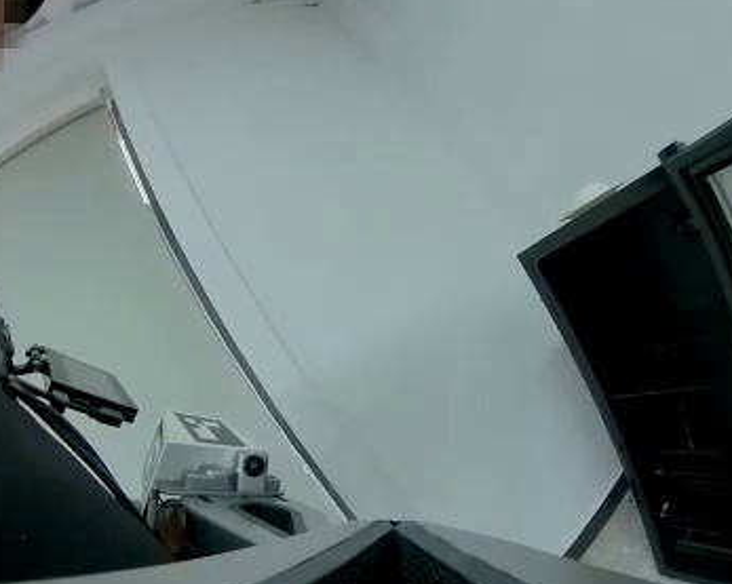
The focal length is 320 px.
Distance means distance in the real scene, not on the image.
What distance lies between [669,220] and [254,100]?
1.278 metres

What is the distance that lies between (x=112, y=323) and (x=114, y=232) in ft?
1.005

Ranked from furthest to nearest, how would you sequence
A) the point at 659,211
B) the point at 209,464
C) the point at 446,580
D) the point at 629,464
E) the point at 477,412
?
the point at 477,412, the point at 629,464, the point at 659,211, the point at 209,464, the point at 446,580

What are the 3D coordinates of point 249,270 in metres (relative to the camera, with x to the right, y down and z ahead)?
(-0.315, -0.064, 0.871)

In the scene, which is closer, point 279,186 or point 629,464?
point 629,464

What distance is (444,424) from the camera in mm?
820

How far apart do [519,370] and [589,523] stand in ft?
2.047

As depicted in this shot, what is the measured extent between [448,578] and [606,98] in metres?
1.188

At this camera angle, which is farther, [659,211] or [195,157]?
[195,157]

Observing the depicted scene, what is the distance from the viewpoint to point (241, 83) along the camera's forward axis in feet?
3.774

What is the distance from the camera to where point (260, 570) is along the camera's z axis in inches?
2.31

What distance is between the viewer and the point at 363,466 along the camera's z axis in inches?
29.09

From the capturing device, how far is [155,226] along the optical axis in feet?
3.165

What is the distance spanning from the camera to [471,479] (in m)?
0.775

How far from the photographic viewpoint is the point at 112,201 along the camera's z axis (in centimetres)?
96.7

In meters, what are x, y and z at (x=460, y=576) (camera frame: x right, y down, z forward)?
(0.022, 0.067, 0.055)

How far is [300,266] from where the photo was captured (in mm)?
905

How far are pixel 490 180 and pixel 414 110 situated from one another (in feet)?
1.356

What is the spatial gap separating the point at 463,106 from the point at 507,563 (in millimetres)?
1477

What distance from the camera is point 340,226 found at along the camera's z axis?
0.979 meters

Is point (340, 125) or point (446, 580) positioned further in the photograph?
point (340, 125)

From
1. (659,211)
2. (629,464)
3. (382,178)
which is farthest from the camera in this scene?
(382,178)

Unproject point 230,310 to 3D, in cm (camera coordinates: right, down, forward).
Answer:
(-35.4, 4.1, 82.2)
